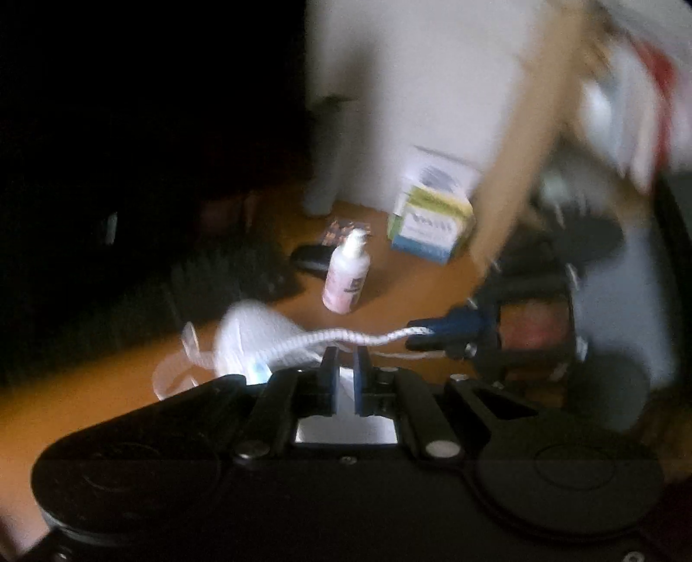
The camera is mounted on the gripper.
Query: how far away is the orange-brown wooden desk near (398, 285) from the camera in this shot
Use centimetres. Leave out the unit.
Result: 46.7
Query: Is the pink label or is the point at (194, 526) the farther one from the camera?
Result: pink label
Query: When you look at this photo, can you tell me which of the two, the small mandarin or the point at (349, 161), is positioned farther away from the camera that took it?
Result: small mandarin not visible
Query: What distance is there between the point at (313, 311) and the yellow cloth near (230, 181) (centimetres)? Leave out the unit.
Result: not in the image
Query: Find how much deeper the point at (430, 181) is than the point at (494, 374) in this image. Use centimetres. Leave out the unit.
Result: 41.2
